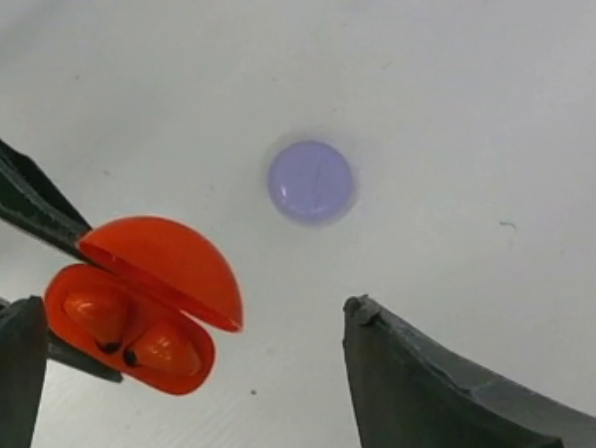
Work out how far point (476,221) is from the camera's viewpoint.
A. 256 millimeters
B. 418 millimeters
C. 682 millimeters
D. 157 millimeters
B

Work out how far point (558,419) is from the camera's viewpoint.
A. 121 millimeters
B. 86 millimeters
B

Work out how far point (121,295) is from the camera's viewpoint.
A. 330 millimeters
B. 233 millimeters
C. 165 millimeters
C

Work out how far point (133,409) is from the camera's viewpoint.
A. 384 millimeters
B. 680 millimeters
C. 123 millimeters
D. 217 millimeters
A

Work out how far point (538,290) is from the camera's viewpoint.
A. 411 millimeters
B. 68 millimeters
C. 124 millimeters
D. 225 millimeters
A

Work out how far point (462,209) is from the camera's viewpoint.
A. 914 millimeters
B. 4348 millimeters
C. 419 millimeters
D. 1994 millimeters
C

